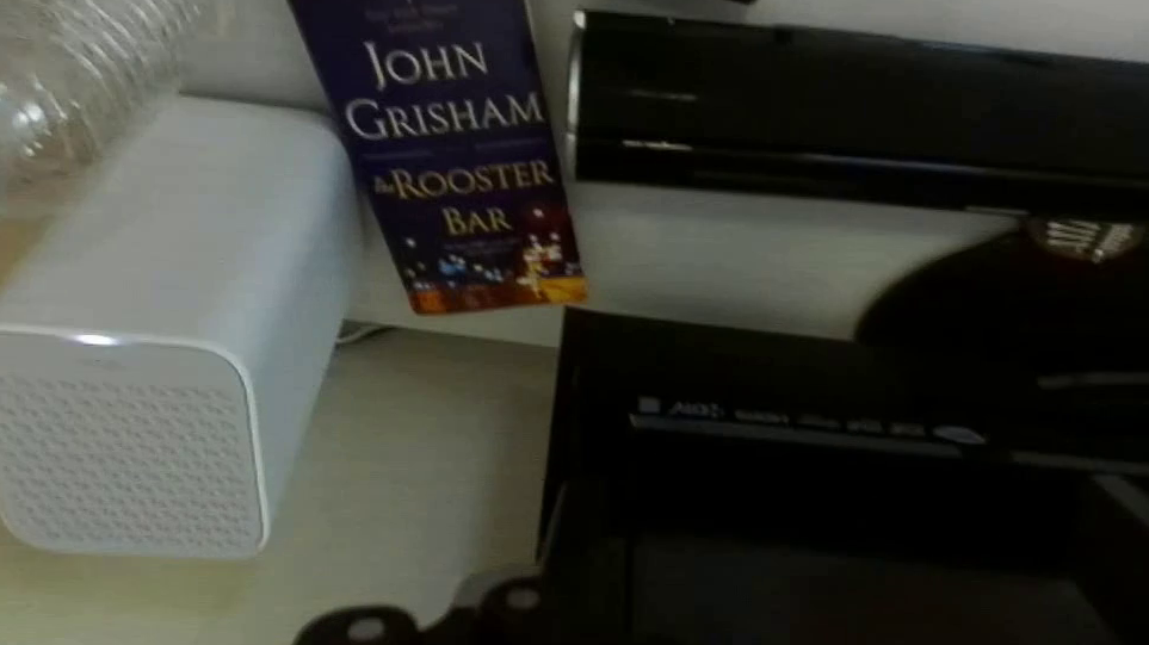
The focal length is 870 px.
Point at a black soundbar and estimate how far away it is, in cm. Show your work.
Pixel: (815, 112)
Edges: (999, 213), (1013, 51)
Size in pixels = √((1013 − 999)² + (213 − 51)²) = 163 px
Actual size ≈ 7.6 cm
Distance from the camera = focal length × actual size ÷ size in pixels = 870 × 7.6 ÷ 163 = 40.6 cm
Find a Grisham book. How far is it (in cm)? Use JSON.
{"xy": [418, 32], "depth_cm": 39.6}
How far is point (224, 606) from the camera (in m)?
0.455
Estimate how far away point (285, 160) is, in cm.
41.0
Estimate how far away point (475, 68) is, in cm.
40.9
